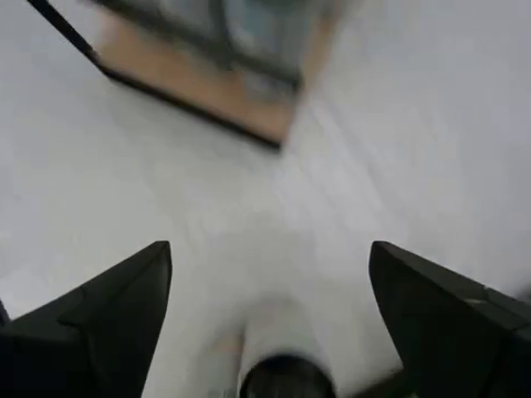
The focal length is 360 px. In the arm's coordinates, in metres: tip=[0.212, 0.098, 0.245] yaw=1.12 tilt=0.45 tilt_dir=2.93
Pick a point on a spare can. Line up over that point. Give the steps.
Spare can: pixel (284, 374)
Spot straight below the gripper: (283, 237)
Error right in the image ≈ 0.002 m
Error up in the image ≈ -0.077 m
Image right, in the arm's axes = (cos(yaw), sin(yaw)) = (cos(1.12), sin(1.12)) = (0.436, 0.900)
Image up, in the arm's axes = (-sin(yaw), cos(yaw)) = (-0.900, 0.436)
Move = error right × image right + error up × image up = 0.002 × (0.436, 0.900) + (-0.077) × (-0.900, 0.436) = (0.070, -0.032) m
New position = tip + move = (0.212, 0.098) + (0.070, -0.032) = (0.282, 0.066) m
Distance to move = √(0.070² + (-0.032)²) = 0.077 m
Lined up already (within 0.02 m)? 0.077 ≥ 0.02, so no
